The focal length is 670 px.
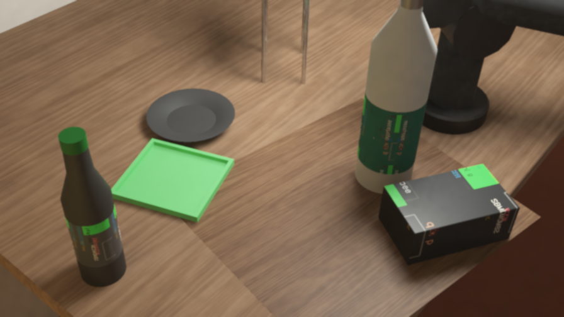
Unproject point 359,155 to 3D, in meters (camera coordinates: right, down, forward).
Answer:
(0.117, -0.004, 1.010)

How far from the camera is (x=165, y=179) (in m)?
1.024

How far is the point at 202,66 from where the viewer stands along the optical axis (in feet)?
4.164

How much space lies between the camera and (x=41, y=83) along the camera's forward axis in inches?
47.83

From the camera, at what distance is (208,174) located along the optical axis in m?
1.034

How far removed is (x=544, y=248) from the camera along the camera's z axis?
6.947 feet

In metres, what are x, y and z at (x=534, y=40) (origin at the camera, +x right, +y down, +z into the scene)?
(0.519, -0.242, 1.369)

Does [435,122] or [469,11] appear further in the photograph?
[435,122]

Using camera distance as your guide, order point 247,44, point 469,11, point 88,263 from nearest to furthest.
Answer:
point 88,263, point 469,11, point 247,44

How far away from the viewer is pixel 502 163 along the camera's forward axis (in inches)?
42.34

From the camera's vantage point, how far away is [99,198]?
78.4 cm

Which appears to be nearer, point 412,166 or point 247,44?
point 412,166

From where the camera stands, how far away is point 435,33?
4.538 ft

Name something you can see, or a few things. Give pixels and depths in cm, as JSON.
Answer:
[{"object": "bottle", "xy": [90, 213], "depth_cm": 78.3}, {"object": "tray", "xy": [173, 179], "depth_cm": 102.4}, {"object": "box", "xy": [447, 213], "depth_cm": 89.6}, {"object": "plate", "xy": [190, 115], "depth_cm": 114.6}]

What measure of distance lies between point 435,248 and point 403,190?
91 millimetres

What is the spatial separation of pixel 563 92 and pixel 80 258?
2.957ft

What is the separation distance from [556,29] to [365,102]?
31.7 centimetres

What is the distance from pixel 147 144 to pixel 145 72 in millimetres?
226
